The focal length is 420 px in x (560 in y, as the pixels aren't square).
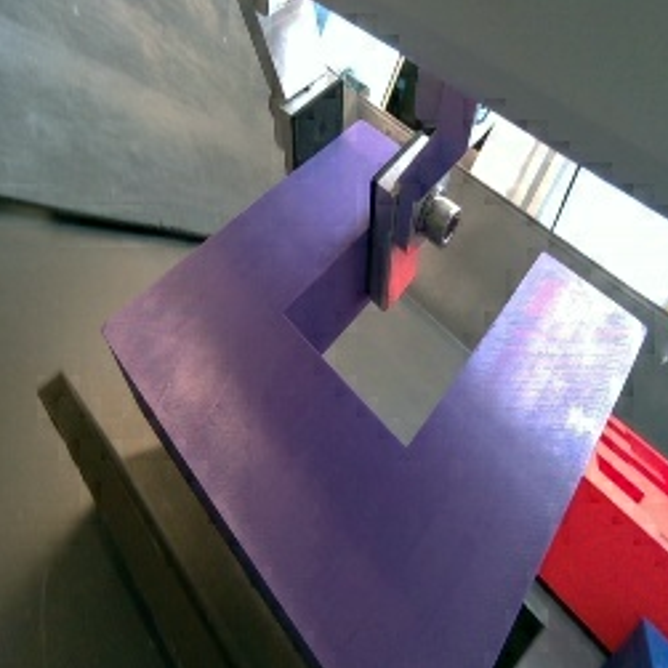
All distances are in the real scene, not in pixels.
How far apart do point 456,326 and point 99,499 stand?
1.637 feet

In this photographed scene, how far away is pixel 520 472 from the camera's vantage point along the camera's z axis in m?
0.122

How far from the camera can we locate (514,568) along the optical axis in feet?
0.360

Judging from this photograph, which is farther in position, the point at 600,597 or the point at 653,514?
the point at 653,514

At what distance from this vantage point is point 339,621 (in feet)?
0.340

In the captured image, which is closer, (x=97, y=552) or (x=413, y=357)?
(x=97, y=552)

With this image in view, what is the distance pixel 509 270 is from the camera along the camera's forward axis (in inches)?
20.33

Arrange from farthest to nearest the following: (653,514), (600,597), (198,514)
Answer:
(653,514)
(600,597)
(198,514)

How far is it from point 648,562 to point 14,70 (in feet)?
1.256

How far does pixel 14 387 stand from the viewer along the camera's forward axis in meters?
0.144

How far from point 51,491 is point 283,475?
0.072 m

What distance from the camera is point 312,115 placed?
191 mm

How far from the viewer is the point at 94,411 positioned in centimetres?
15.5

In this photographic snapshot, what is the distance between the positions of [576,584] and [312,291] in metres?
0.191

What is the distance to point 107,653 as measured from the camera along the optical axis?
10.3 cm

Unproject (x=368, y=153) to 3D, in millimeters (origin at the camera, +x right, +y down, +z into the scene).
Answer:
(16, -63, 194)

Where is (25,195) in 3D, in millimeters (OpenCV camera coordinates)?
(-164, -55, 216)

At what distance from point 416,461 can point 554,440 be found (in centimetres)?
4.4

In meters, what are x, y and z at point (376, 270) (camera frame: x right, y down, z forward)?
(0.019, -0.021, 0.186)

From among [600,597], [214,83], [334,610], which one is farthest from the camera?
[214,83]

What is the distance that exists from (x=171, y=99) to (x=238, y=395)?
251mm

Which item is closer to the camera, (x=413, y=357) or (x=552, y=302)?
(x=552, y=302)

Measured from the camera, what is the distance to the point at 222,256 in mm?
162
